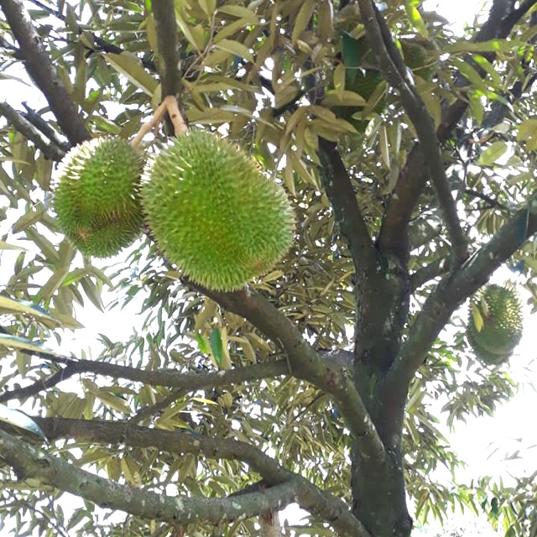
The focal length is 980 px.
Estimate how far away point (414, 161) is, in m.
2.091
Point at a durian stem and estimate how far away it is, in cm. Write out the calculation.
Pixel: (159, 117)
Opposite edges: (131, 142), (178, 109)
Span in pixels = √((178 − 131)² + (142 − 109)²) = 57 px
Physical span ≈ 8.8 cm
Distance from the camera = focal length × physical span ÷ span in pixels = 980 × 8.8 ÷ 57 = 151.3 cm
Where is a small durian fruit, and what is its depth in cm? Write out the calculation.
Pixel: (216, 211)
Opposite edges: (164, 150), (266, 271)
Span in pixels = √((266 − 164)² + (271 − 150)²) = 158 px
Physical span ≈ 23.9 cm
Distance from the camera = focal length × physical span ÷ span in pixels = 980 × 23.9 ÷ 158 = 148.2 cm
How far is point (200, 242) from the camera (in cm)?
146.9
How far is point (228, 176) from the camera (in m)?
1.485
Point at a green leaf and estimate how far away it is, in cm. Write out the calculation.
Pixel: (132, 71)
Opposite edges: (108, 53), (155, 89)
Span in pixels = √((155 − 108)² + (89 − 53)²) = 59 px
Physical span ≈ 9.5 cm
Distance from the camera = focal length × physical span ÷ span in pixels = 980 × 9.5 ÷ 59 = 157.8 cm
